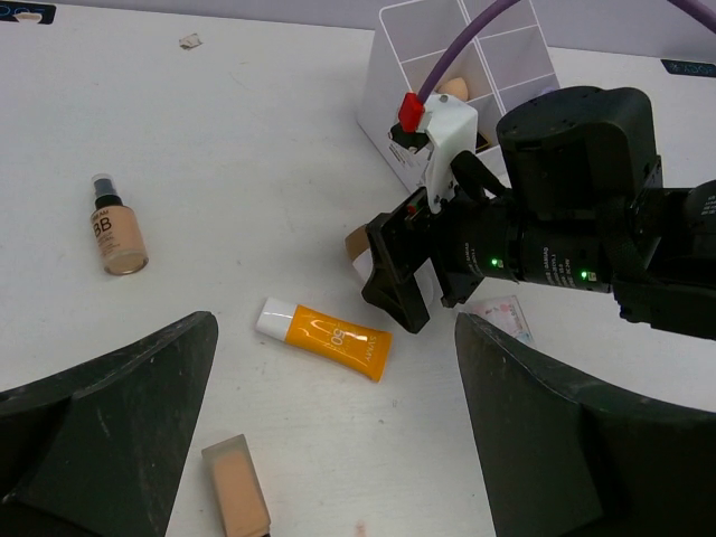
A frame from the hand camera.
Actual length of the orange tube at x=327, y=340, please. Give it in cm.
Approximately 11.7 centimeters.

Give the depth of the dark cap at x=107, y=201 relative to the camera. Give it in cm.
Approximately 38.4 centimeters.

Does the width of the orange tube at x=327, y=340 exceed 2 centimeters?
Yes.

Which object has the greater depth, the orange tube at x=327, y=340 or the tan stick at x=235, y=487?
The orange tube.

distance camera the white four-compartment box at x=509, y=52
Give it in cm.
Approximately 48.7 centimeters.

